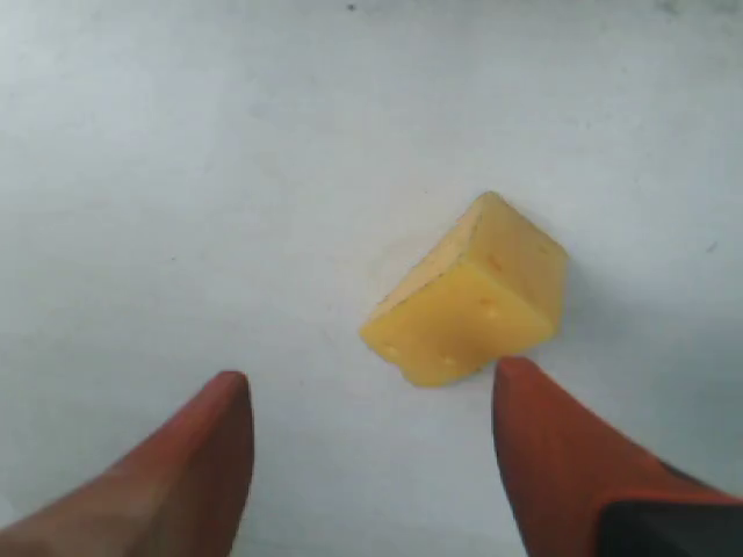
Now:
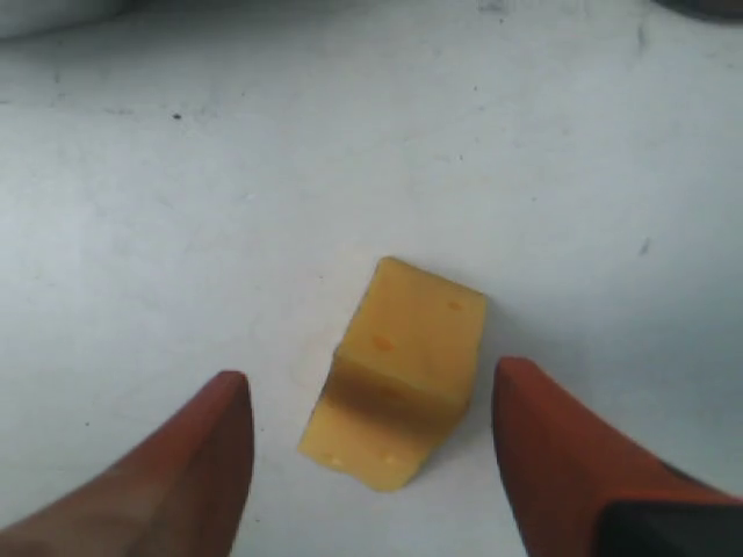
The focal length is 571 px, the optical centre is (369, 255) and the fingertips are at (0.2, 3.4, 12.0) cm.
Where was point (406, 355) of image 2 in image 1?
[511, 278]
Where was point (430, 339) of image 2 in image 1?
[527, 270]
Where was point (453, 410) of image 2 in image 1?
[543, 332]
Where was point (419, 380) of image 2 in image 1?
[520, 300]
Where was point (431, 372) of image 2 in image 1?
[530, 297]
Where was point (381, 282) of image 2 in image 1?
[488, 211]
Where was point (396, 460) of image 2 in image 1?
[455, 362]
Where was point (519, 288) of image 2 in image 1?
[595, 249]
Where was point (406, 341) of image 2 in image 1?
[511, 267]
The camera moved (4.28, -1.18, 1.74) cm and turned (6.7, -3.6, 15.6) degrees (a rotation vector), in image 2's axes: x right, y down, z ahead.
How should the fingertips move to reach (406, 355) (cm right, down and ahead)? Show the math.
Same point in image 1: (511, 278)
Lens distortion: small
Corrected for the turn = (511, 278) rotated by (-6.7, 3.6, -15.6) degrees = (561, 300)
Shift in x = 561 - 406 = 155 px
Pixels from centre = 561 - 369 = 192 px
Depth = (focal length · move right - pixels from centre · move ahead) / shift = (571 · 4.28 - 192 · 1.74) / 155 = (2443.88 - 334.08) / 155 = 2109.8 / 155 = 13.6 cm
Right of the camera = (x - centre x) · depth / focal length = (406 - 369) · 13.6 / 571 = 0.9 cm
Down from the camera = (y - centre y) · depth / focal length = (355 - 255) · 13.6 / 571 = 2.4 cm
From the fingertips = (right, down, depth) - fingertips = (0.9, 2.4, 13.6) - (0.2, 3.4, 12.0) = (0.7, -1.0, 1.6) cm
If I closed now, would that point be between the fingertips? no
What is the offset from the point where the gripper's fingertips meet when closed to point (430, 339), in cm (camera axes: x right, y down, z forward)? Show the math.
Same point in image 1: (527, 270)
Lens distortion: small
Corrected for the turn = (527, 270) rotated by (-6.7, 3.6, -15.6) degrees = (574, 288)
Shift in x = 574 - 430 = 144 px
Pixels from centre = 574 - 369 = 205 px
Depth = (focal length · move right - pixels from centre · move ahead) / shift = (571 · 4.28 - 205 · 1.74) / 144 = (2443.88 - 356.7) / 144 = 2087.18 / 144 = 14.5 cm
Right of the camera = (x - centre x) · depth / focal length = (430 - 369) · 14.5 / 571 = 1.5 cm
Down from the camera = (y - centre y) · depth / focal length = (339 - 255) · 14.5 / 571 = 2.1 cm
From the fingertips = (right, down, depth) - fingertips = (1.5, 2.1, 14.5) - (0.2, 3.4, 12.0) = (1.3, -1.3, 2.5) cm
If I closed now, would that point be between the fingertips? no
